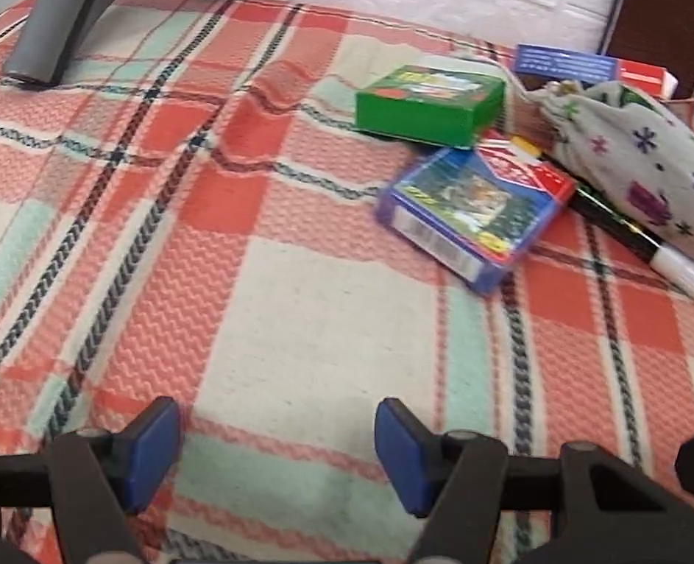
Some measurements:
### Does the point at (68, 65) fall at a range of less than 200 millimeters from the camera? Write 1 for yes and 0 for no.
0

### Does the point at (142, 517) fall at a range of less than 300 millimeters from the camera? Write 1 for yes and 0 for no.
1

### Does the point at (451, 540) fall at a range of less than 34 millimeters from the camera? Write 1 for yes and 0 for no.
0

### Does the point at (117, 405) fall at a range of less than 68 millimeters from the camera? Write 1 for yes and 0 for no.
0

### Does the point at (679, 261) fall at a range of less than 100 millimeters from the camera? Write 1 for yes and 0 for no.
0

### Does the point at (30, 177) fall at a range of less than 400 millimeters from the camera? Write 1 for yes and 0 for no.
1

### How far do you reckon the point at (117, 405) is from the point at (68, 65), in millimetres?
242 millimeters

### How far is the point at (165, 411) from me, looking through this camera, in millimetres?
123 millimeters

